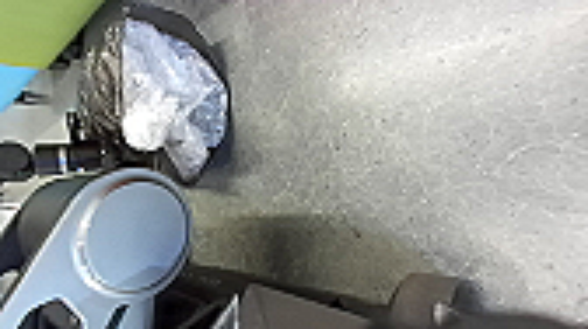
lens-to-round grey disc seen at 134,243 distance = 32 cm.
the round grey disc seen at 134,243 width, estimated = 9 cm.
